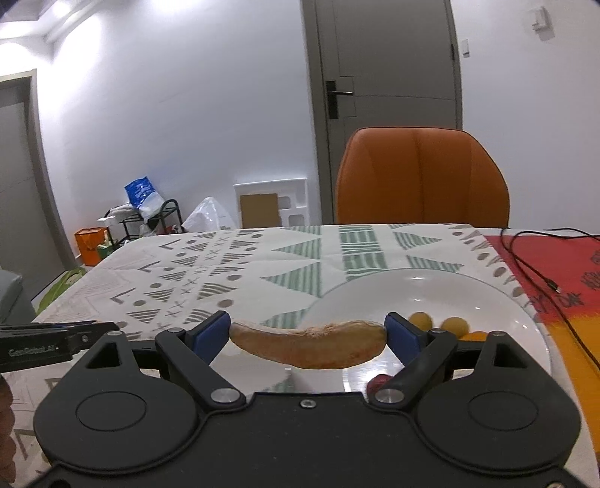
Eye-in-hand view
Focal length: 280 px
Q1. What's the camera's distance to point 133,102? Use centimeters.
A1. The range from the camera to point 133,102 is 148.4 cm.

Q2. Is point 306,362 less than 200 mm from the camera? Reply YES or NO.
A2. YES

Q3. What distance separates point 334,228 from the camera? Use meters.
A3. Point 334,228 lies at roughly 0.469 m from the camera.

